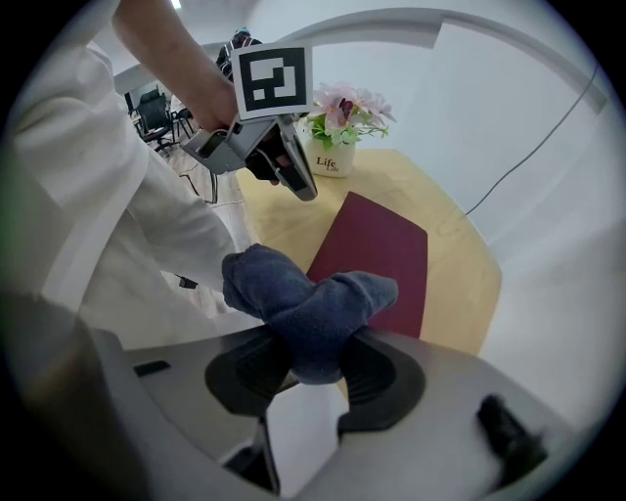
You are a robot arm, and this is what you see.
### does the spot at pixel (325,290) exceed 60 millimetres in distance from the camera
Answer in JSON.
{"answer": true}

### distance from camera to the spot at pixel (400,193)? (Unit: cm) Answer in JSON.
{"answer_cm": 33.6}

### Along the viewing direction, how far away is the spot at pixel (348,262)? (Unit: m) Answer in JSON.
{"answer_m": 0.172}

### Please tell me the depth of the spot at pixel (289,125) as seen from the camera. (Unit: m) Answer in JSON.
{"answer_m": 0.122}

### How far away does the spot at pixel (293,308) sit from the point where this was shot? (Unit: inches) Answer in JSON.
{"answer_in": 3.0}

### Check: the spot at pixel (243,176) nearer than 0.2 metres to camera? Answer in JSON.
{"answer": false}

